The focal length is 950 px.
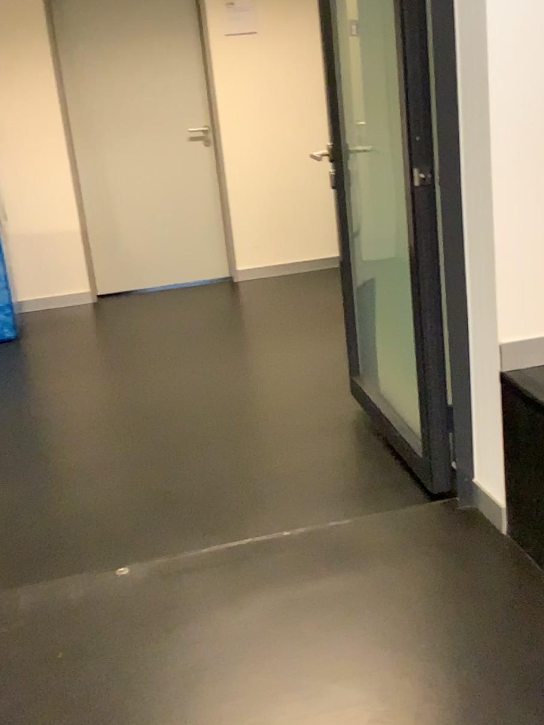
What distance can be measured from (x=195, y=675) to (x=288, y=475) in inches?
44.7

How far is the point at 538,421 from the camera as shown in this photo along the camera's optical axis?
7.76ft

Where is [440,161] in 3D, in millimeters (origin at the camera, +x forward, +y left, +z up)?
(2588, -469, 558)

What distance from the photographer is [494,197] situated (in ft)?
7.85

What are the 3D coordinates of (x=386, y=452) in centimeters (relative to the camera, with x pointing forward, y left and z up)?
(338, -41, -32)

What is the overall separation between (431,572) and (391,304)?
3.80 ft

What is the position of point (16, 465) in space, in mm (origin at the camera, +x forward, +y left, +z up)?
(3658, 965, -387)

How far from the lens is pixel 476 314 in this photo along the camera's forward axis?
2598 millimetres

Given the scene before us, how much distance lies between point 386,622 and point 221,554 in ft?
1.97

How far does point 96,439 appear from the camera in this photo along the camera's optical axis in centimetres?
385

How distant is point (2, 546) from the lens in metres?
3.02

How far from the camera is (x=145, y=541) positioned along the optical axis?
293 cm

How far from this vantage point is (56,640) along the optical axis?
245 centimetres

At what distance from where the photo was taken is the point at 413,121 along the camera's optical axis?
8.69ft

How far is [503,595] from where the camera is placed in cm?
240
